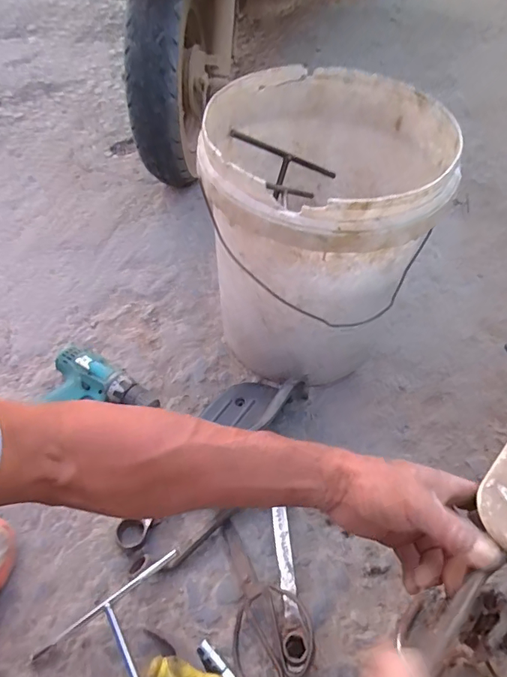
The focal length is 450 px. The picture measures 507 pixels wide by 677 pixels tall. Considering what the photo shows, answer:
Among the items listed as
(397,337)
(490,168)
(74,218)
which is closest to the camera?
(397,337)

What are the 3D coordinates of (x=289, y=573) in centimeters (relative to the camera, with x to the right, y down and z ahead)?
(4.3, 27.5, 52.4)

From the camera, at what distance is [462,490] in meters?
0.374

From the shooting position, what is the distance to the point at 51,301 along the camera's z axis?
32.16 inches

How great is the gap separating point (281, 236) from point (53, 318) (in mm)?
511

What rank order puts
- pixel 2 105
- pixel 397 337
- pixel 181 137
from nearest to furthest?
pixel 397 337 → pixel 181 137 → pixel 2 105

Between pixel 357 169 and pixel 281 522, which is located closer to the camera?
pixel 281 522

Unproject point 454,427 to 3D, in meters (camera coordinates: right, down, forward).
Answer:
(0.310, 0.137, 0.688)

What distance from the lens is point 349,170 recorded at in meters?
0.712

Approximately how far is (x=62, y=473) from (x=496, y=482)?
34.3 cm

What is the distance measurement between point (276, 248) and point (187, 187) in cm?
63.4

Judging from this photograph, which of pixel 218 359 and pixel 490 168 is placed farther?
pixel 490 168

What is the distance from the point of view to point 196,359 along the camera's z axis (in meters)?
0.744

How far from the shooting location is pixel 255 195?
1.496 feet

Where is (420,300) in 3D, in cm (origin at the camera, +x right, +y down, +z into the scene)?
(31.7, -7.2, 85.0)

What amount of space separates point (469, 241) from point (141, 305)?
0.707 meters

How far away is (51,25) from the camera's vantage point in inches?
73.08

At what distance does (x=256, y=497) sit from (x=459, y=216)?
0.905 metres

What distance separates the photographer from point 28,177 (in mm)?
1058

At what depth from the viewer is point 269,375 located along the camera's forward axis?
28.20 inches

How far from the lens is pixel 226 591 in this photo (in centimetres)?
53.6

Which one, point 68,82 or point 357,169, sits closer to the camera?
point 357,169

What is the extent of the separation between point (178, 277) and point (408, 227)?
20.11 inches
